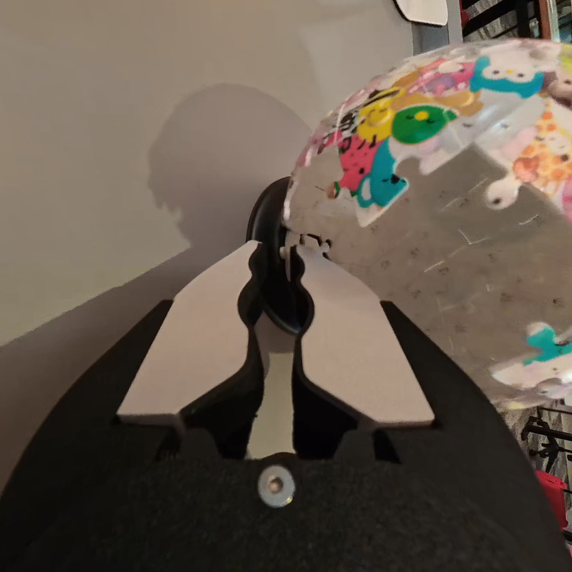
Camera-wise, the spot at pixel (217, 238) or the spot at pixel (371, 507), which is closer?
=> the spot at pixel (371, 507)
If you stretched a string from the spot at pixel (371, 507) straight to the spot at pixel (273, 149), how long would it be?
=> Approximately 0.156 m.
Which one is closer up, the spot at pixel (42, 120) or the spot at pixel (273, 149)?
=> The spot at pixel (42, 120) sits closer.
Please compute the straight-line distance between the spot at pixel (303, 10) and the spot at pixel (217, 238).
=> Around 0.164 m.
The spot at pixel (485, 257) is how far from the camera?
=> Somewhere near 0.070 m.
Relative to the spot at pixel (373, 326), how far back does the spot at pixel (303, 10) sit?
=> Something like 0.098 m.
